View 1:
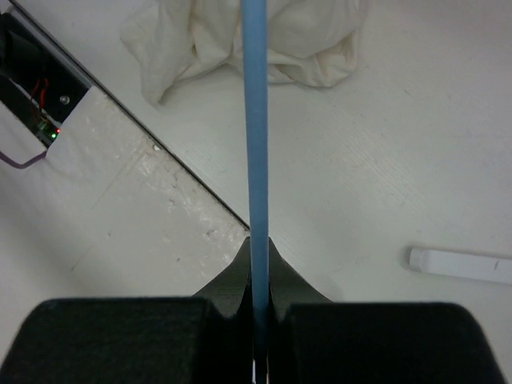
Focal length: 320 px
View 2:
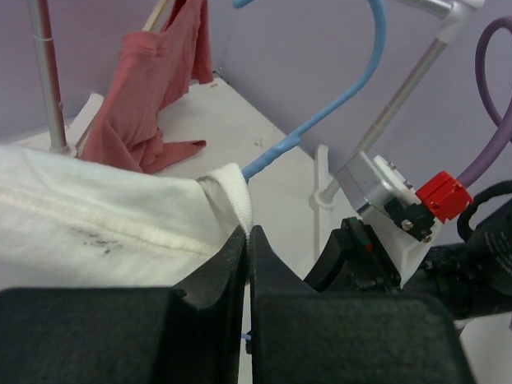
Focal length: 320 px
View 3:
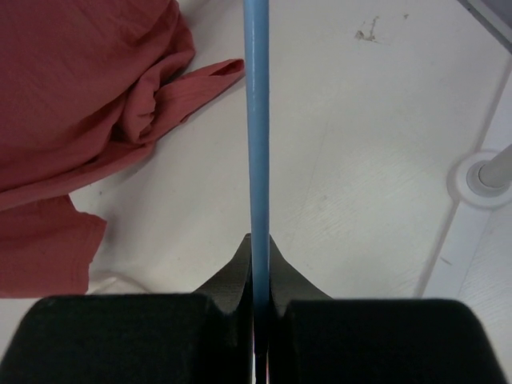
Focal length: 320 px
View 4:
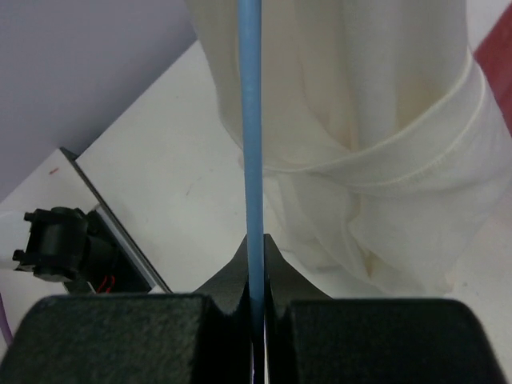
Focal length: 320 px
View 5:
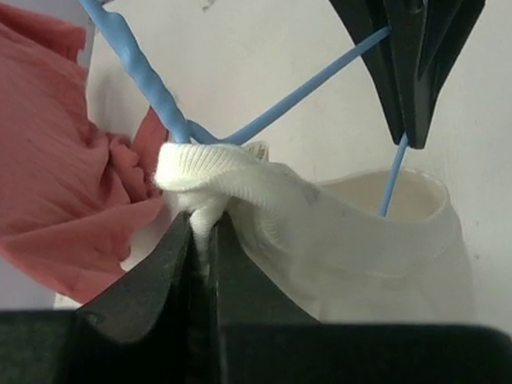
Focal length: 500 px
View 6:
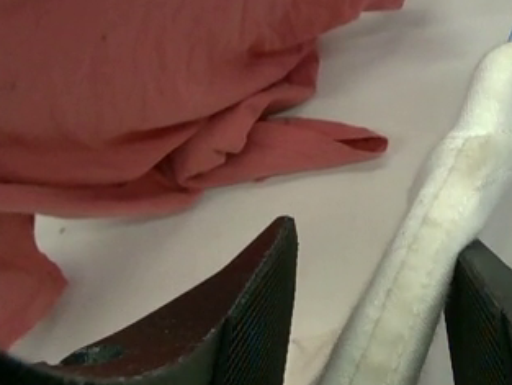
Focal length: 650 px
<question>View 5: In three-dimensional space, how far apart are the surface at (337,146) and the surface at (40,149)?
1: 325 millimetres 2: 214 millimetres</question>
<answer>1</answer>
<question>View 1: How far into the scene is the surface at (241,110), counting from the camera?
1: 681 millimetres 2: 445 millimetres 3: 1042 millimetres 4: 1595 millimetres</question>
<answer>2</answer>
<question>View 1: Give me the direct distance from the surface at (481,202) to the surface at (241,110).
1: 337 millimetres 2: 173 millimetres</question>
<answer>1</answer>
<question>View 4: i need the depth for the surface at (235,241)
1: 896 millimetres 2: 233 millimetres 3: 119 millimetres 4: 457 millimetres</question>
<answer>4</answer>
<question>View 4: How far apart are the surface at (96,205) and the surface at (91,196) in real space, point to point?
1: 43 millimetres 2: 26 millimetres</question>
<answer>2</answer>
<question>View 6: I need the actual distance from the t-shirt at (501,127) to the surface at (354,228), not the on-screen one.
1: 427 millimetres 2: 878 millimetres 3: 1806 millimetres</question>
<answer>1</answer>
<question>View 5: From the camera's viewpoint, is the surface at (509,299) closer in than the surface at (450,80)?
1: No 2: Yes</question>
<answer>2</answer>
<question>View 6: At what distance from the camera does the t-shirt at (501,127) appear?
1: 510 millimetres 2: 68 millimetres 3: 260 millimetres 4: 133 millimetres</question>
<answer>4</answer>
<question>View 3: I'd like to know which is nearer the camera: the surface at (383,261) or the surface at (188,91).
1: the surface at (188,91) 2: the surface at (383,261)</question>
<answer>2</answer>
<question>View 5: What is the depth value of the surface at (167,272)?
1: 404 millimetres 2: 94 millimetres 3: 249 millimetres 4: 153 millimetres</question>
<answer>2</answer>
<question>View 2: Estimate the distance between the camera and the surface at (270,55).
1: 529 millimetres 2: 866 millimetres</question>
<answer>2</answer>
